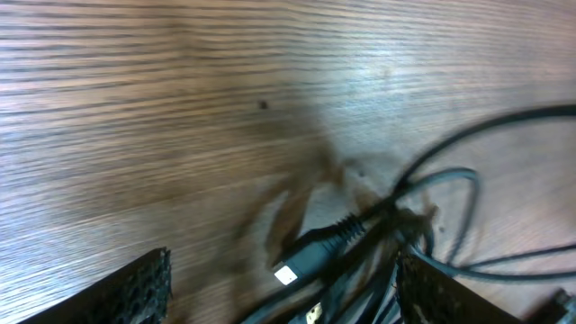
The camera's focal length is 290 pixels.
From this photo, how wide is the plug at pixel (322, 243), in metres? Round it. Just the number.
0.02
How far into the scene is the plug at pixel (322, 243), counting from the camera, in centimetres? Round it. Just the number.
14
